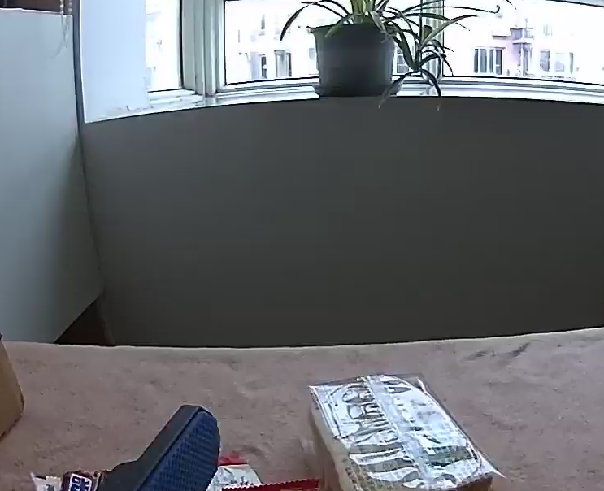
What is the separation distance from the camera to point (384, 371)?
0.38m

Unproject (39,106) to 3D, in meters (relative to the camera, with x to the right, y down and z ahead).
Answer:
(-0.440, -0.224, 0.718)

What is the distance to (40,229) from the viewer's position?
73.7 cm

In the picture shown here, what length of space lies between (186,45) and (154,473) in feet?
5.07

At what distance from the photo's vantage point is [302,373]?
389 millimetres

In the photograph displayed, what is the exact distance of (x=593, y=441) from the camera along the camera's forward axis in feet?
0.87

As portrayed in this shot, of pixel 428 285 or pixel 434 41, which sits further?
pixel 428 285

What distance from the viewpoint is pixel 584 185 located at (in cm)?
75.6

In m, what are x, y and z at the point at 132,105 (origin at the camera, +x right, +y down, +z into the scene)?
(-0.381, -0.301, 1.025)

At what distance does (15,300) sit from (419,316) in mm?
680

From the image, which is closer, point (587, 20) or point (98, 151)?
point (98, 151)

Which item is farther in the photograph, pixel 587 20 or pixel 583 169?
pixel 587 20

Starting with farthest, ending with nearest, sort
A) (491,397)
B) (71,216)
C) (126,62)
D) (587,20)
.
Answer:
(587,20)
(126,62)
(71,216)
(491,397)

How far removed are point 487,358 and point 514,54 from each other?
1.33m

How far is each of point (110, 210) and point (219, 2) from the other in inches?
35.18

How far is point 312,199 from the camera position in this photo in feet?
2.71

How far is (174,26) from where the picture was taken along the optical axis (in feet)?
4.54

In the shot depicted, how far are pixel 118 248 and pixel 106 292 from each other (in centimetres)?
9.9

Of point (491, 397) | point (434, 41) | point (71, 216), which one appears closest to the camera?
point (491, 397)

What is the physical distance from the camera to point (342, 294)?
87.2 centimetres

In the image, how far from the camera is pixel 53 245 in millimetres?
771

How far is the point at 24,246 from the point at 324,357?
54.4 cm

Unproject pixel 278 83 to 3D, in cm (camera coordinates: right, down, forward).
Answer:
(-8.8, -49.8, 150.4)
